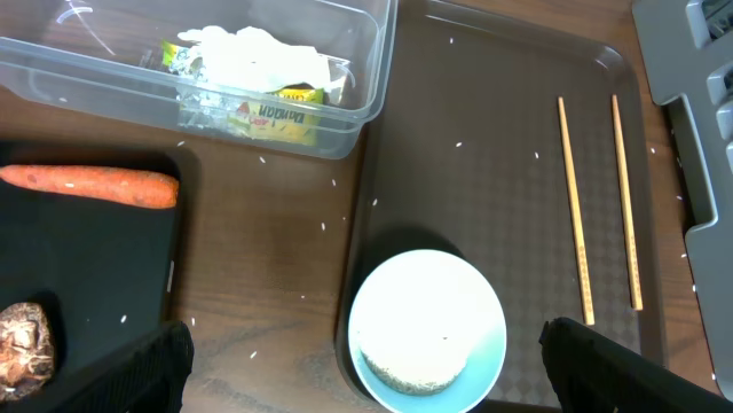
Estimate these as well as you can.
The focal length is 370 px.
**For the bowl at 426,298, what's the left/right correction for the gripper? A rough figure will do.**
0.05 m right

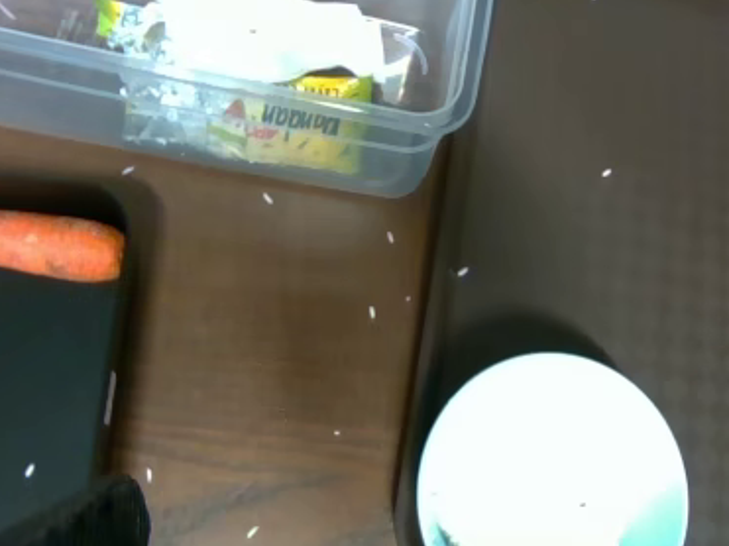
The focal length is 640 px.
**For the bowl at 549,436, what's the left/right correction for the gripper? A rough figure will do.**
0.05 m right

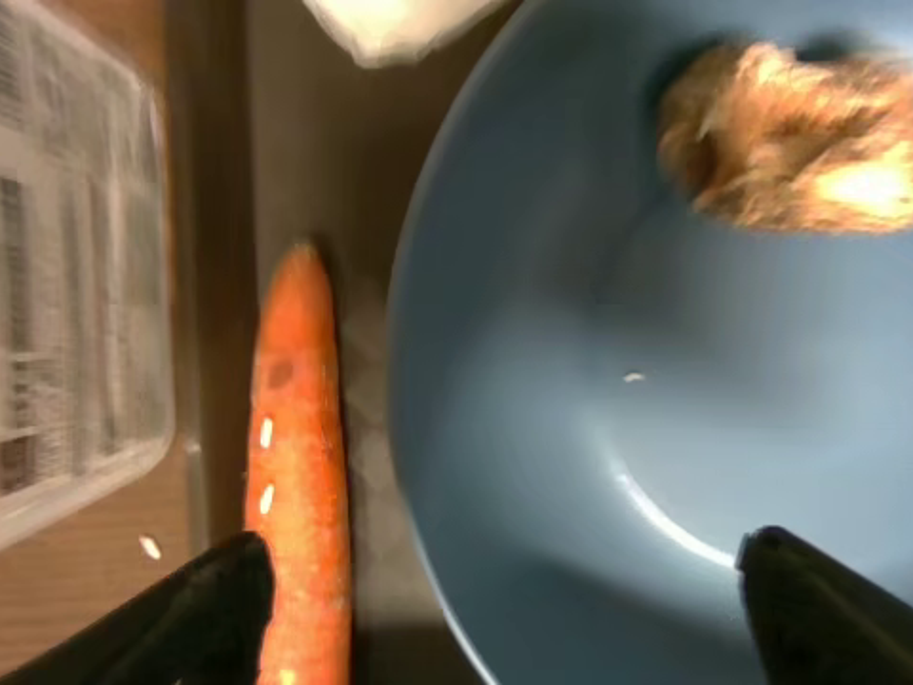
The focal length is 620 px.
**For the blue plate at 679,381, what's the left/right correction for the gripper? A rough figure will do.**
0.05 m right

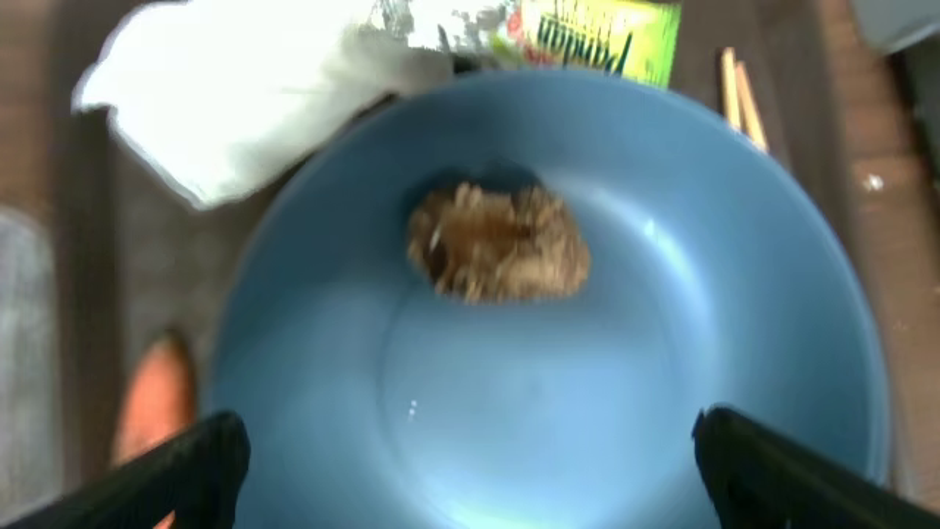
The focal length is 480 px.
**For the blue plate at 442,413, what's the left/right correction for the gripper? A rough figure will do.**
0.01 m left

